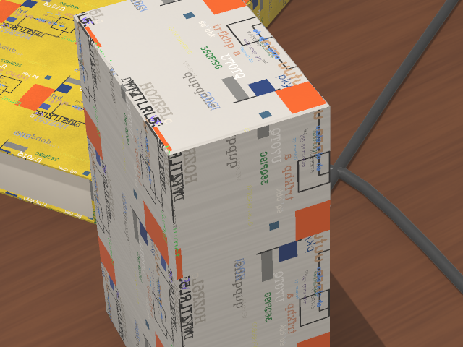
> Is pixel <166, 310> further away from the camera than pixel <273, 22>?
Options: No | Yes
No
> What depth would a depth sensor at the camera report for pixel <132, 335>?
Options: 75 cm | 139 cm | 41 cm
75 cm
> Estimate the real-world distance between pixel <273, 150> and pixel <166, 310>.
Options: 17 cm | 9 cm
9 cm
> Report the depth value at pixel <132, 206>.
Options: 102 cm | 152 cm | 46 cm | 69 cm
69 cm
